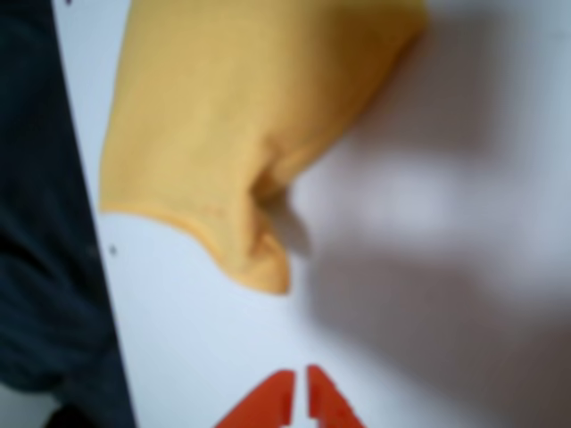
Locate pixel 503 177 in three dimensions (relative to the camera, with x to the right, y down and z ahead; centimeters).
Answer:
(5.8, -1.1, 8.1)

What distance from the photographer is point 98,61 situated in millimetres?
173

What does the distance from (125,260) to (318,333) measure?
0.522 feet

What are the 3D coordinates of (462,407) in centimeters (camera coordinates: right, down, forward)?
(6.2, 6.6, 10.8)

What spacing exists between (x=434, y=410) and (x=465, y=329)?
3.9 cm

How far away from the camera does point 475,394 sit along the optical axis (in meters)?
0.10

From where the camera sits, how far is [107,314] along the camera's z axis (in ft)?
1.38

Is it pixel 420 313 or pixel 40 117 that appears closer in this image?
pixel 420 313

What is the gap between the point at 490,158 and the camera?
81 millimetres

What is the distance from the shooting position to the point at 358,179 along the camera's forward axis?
0.10 m

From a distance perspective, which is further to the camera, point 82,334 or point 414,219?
point 82,334

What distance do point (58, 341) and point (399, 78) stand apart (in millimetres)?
541

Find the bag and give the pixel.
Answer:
(232, 135)

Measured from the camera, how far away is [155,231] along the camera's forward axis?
186 mm

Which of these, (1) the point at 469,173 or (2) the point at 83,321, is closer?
(1) the point at 469,173

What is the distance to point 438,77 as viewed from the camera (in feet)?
0.27

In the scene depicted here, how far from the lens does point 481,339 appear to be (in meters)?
0.10

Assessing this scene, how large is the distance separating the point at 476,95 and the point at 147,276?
0.21 m
